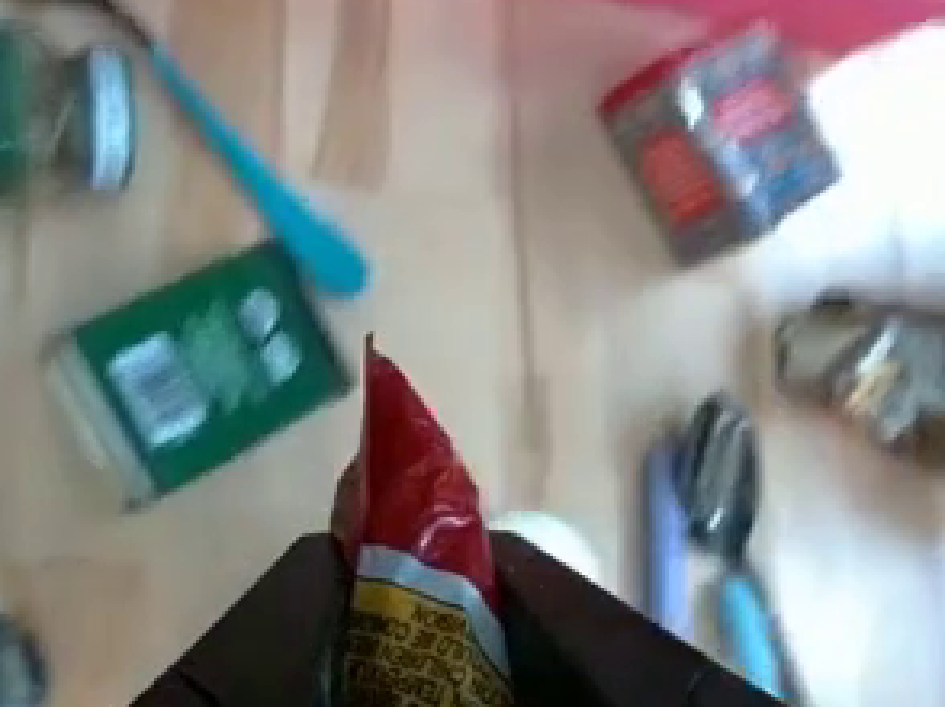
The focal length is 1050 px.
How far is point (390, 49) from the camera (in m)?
0.406
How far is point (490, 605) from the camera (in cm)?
9.0
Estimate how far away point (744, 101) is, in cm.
41.3
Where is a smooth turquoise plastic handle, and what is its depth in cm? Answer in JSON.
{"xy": [323, 249], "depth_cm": 37.7}
